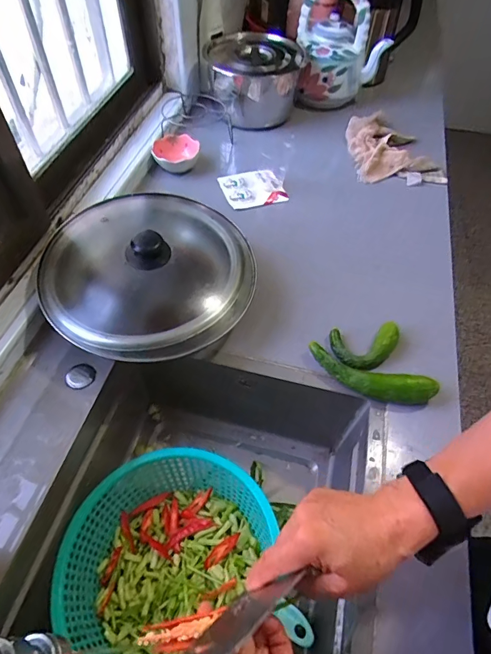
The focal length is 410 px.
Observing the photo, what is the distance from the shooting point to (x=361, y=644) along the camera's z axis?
1.339 feet

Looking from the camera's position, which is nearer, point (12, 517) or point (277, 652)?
point (277, 652)

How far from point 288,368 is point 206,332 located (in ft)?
0.41

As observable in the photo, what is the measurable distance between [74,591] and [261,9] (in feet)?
4.77

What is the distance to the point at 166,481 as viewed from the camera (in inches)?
24.82

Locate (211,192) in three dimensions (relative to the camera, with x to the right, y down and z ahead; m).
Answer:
(-0.064, -0.257, 0.794)

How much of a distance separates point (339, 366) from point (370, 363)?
4.9cm

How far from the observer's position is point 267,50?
902 millimetres

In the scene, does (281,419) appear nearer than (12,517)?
No

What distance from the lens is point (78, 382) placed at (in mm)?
561

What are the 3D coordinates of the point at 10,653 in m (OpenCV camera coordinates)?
(-0.105, 0.146, 0.185)

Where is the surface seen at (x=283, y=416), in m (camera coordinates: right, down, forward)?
(0.061, 0.143, 0.666)

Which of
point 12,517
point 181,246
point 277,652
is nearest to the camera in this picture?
point 277,652

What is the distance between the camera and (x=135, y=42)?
0.88 metres

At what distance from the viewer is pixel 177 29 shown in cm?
83.1

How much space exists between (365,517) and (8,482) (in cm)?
40.5

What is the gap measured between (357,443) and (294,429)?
0.443 feet

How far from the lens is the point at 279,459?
702 millimetres

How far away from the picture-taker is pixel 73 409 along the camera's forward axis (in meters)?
0.54

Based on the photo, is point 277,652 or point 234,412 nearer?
point 277,652

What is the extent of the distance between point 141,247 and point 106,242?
15.5cm

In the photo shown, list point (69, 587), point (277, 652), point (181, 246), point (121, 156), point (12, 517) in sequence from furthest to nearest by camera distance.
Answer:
point (121, 156) → point (181, 246) → point (69, 587) → point (12, 517) → point (277, 652)

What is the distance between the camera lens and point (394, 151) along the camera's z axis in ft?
2.78
